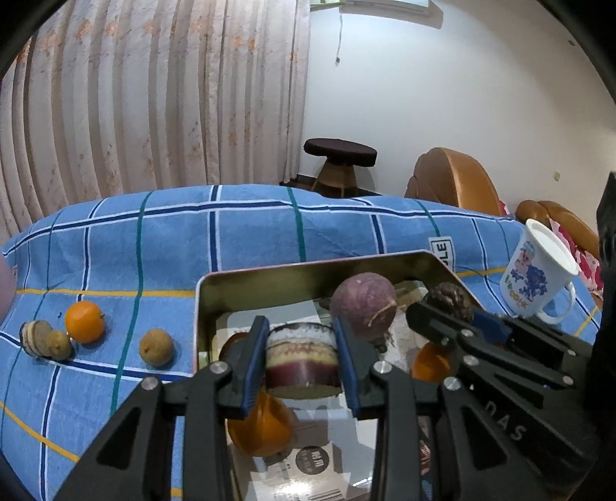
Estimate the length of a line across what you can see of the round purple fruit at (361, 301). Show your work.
Actual size ≈ 4.4 cm
Endpoints: (336, 288), (394, 318)
Apparent size = √((394 - 336)² + (318 - 288)²) = 65 px
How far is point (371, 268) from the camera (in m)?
0.19
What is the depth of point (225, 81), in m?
1.02
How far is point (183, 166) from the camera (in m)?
1.06
